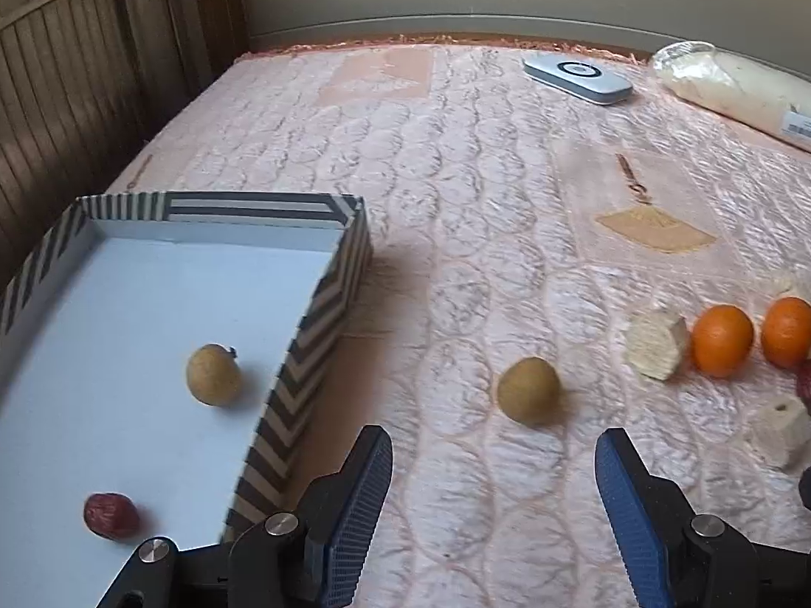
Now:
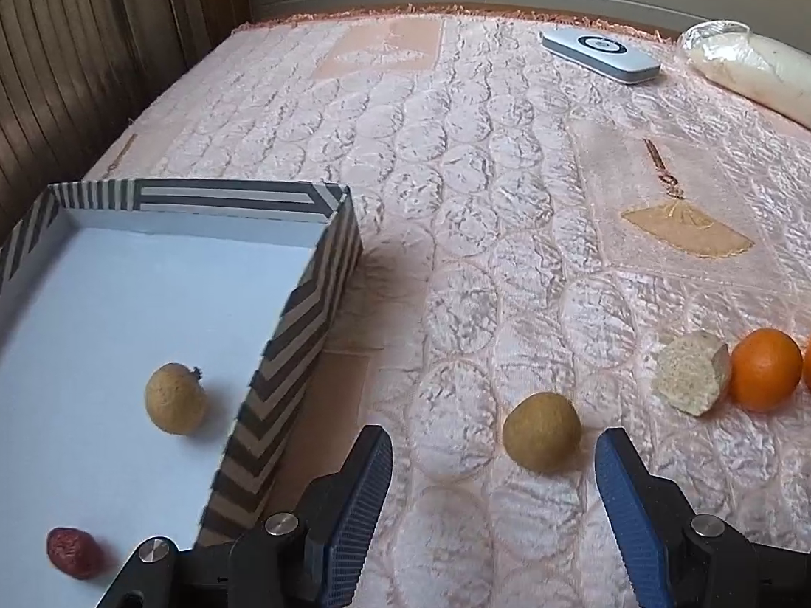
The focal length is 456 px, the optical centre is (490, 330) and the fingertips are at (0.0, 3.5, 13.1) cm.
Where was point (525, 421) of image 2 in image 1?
[513, 379]
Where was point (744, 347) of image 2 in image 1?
[701, 321]
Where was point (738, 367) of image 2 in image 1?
[696, 337]
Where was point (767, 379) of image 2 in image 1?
[722, 347]
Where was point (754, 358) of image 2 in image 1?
[709, 328]
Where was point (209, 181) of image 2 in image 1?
[236, 193]
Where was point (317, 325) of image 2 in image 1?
[338, 312]
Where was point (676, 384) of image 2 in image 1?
[642, 353]
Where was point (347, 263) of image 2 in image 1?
[361, 261]
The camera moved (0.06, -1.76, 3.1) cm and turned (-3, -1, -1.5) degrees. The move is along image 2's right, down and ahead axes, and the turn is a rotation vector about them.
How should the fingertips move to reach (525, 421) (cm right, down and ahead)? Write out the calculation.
In image 1: (513, 379)
Lens distortion: small
Without the rotation = (513, 379) rotated by (3, 1, 1.5) degrees = (520, 356)
Parallax in y = 356 - 421 = -65 px
Pixels from centre = 356 - 330 = 26 px
Depth = (focal length × move down - pixels from centre × move ahead) / parallax = (456 × (-1.76) - 26 × 3.1) / (-65) = (-802.56 - 80.6) / (-65) = -883.16 / (-65) = 13.6 cm
Right of the camera = (x - centre x) × depth / focal length = (525 - 490) × 13.6 / 456 = 1.0 cm
Down from the camera = (y - centre y) × depth / focal length = (421 - 330) × 13.6 / 456 = 2.7 cm
From the fingertips = (right, down, depth) - fingertips = (1.0, 2.7, 13.6) - (0.0, 3.5, 13.1) = (1.0, -0.8, 0.5) cm
Between the fingers? maybe
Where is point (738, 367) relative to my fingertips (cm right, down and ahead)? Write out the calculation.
In image 1: (696, 337)
Lens distortion: too large to triangulate
Estimated depth ≈ 14.8 cm
Right of the camera ≈ 9.0 cm
Down from the camera ≈ 1.3 cm
From the fingertips = (right, down, depth) - fingertips = (9.0, 1.3, 14.8) - (0.0, 3.5, 13.1) = (9.0, -2.2, 1.7) cm
Between the fingers? no
